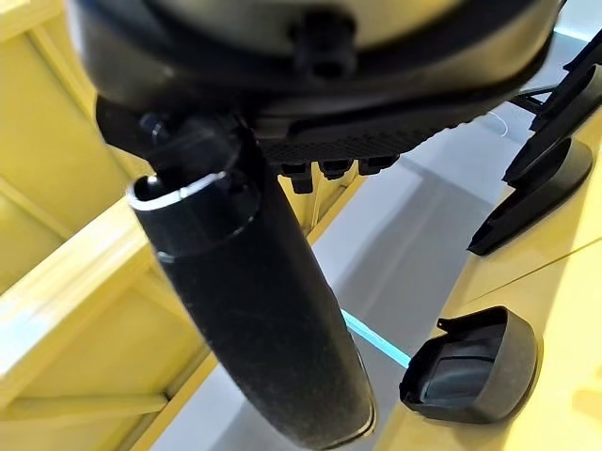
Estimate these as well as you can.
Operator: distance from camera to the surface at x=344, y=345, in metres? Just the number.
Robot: 0.070
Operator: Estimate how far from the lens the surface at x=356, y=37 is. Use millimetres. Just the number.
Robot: 46
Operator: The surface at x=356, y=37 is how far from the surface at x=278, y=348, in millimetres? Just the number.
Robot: 61
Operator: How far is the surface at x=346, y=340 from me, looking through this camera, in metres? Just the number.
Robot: 0.071
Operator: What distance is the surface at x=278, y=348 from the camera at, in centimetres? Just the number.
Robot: 6.2
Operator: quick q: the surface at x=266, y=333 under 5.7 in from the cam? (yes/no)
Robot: Yes
